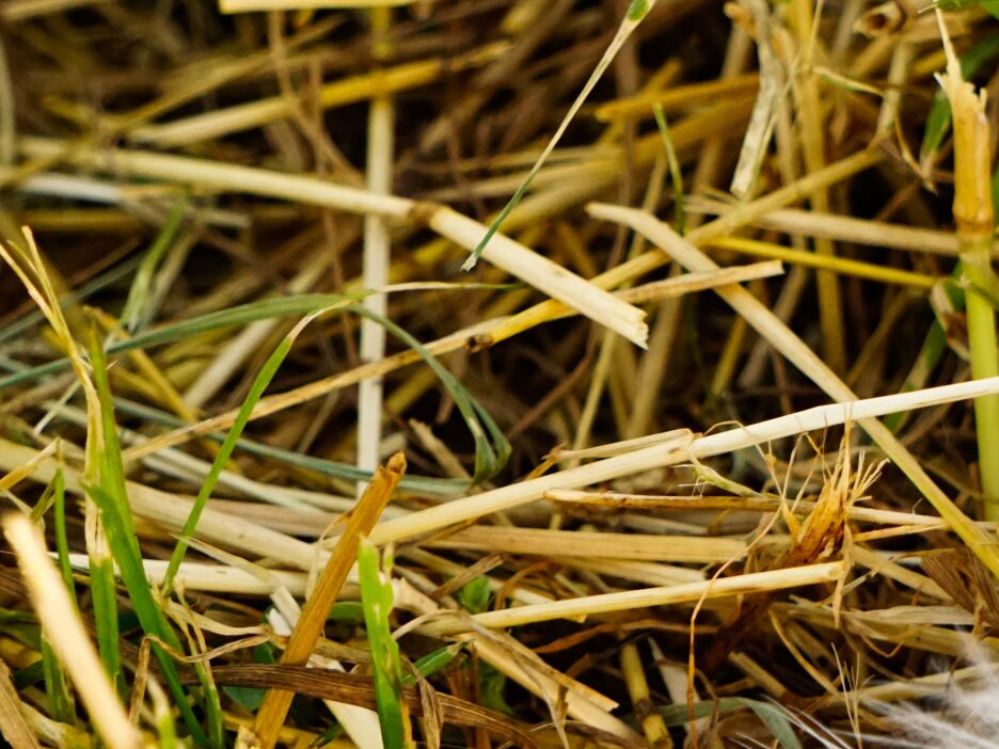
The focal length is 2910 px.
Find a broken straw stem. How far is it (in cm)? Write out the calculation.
Pixel: (979, 279)
Endpoints: (953, 53), (994, 524)
Apparent size = √((994 - 953)² + (524 - 53)²) = 473 px
True size ≈ 4.2 cm
Distance from the camera = focal length · true size / apparent size = 2910 · 4.2 / 473 = 25.8 cm
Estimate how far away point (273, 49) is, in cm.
29.9
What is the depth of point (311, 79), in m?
0.30
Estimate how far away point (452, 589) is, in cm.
25.4
